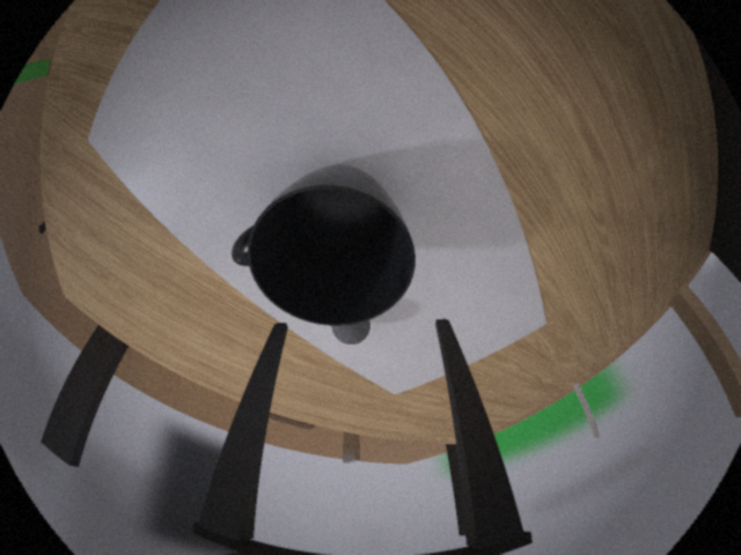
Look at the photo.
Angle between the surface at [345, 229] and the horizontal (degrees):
0
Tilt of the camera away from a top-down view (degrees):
38
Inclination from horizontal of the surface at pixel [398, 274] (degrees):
87
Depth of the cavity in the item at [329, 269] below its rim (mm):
84
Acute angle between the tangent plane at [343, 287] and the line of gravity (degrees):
6
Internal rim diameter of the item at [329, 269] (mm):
96
